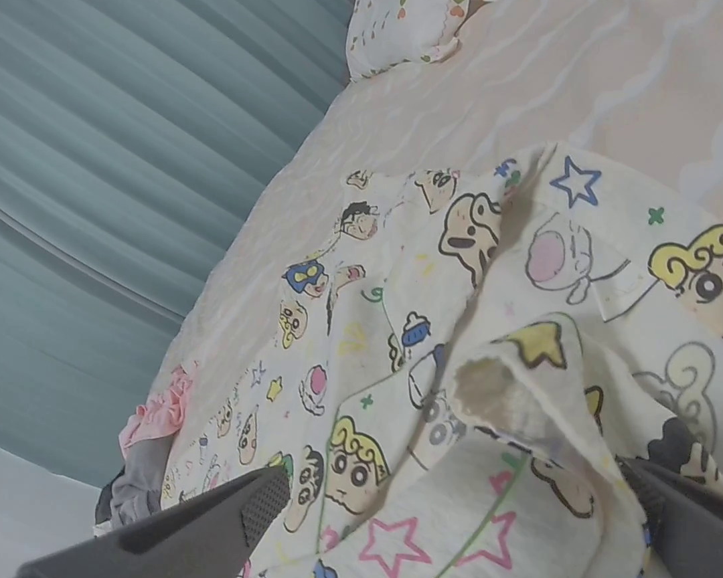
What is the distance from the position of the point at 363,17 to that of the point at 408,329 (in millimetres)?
959

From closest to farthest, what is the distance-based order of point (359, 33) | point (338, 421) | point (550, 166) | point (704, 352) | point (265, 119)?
point (704, 352)
point (550, 166)
point (338, 421)
point (359, 33)
point (265, 119)

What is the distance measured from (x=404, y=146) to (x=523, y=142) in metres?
0.170

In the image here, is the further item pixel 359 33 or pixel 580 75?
pixel 359 33

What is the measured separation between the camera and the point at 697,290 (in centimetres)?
7.6

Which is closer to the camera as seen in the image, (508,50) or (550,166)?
(550,166)

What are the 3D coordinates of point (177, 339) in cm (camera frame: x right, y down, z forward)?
(-74.9, 19.6, 135.9)

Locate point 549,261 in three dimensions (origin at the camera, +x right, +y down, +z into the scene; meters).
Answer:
(0.080, -0.012, 0.133)

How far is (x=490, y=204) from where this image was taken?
0.150 metres

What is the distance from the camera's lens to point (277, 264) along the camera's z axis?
1.741 feet

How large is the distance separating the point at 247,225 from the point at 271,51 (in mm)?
758

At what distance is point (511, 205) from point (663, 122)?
0.297 ft

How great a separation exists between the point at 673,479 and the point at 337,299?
216 millimetres

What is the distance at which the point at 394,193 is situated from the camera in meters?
0.273

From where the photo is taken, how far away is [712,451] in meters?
0.058

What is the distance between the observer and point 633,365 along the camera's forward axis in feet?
0.288

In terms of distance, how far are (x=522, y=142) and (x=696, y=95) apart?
4.22 inches

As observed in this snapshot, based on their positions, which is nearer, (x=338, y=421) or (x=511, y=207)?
(x=511, y=207)

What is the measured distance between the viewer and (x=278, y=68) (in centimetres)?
131.9

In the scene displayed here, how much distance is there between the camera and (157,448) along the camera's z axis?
59.0 cm

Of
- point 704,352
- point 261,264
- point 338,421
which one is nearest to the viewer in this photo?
point 704,352

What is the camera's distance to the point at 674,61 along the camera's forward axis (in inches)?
4.87

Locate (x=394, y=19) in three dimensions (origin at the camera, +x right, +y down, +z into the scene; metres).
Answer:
(0.036, -0.476, 0.522)
